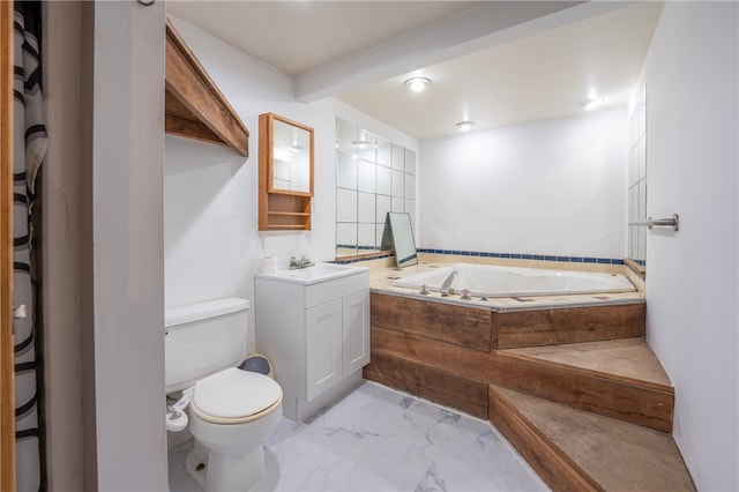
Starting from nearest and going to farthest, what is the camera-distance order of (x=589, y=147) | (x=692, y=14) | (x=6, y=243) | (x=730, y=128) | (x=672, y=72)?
(x=6, y=243) < (x=730, y=128) < (x=692, y=14) < (x=672, y=72) < (x=589, y=147)

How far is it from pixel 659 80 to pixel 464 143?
2.07 metres

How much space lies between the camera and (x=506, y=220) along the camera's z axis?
138 inches

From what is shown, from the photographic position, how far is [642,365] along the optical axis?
1.71 m

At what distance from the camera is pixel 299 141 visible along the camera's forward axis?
7.87ft

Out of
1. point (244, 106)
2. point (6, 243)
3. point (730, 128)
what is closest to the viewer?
point (6, 243)

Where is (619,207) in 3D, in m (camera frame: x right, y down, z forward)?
(2.26, -0.35, 2.96)

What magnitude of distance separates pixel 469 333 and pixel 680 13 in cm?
181

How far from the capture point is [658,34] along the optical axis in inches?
68.5

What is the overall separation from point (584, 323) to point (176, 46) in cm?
251

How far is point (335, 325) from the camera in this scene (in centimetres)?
212

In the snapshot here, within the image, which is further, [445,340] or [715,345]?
[445,340]

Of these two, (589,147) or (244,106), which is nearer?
(244,106)

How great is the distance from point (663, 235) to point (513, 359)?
994 mm

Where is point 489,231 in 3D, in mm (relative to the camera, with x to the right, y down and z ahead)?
(1319, -159, 3617)

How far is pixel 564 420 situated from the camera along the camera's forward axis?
5.34ft

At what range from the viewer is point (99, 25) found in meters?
0.46

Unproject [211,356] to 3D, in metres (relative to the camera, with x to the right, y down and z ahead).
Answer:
(-0.80, 0.56, 1.66)

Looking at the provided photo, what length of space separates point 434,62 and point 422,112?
3.95ft

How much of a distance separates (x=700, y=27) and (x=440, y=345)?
6.22 feet

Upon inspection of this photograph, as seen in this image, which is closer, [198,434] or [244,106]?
[198,434]

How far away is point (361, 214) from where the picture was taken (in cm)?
314

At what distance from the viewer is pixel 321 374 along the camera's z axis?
6.63ft
